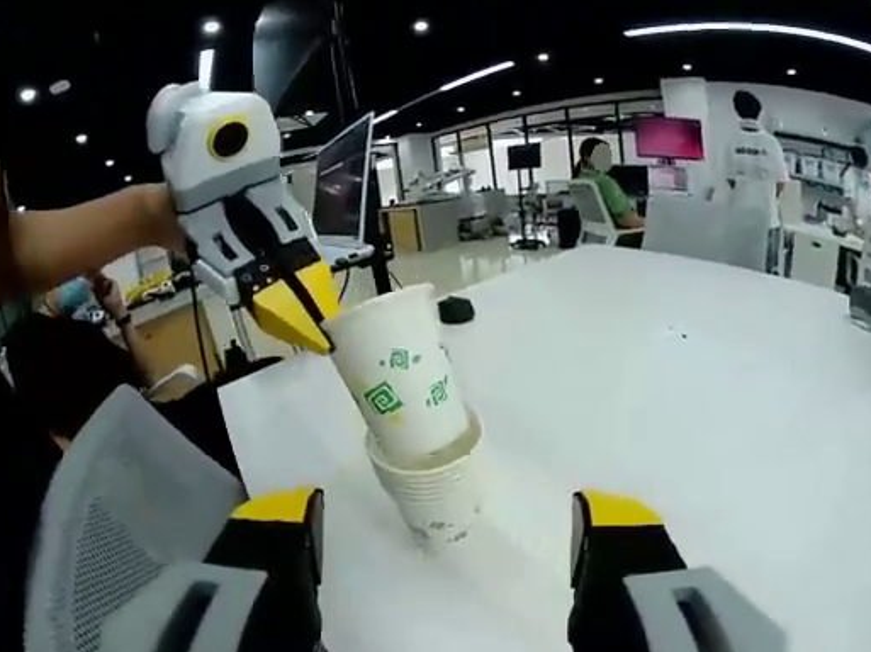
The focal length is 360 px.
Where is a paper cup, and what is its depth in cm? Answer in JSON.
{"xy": [393, 360], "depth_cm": 17.8}
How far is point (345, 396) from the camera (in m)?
0.470
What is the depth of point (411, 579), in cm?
21.5
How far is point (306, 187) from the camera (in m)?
5.399
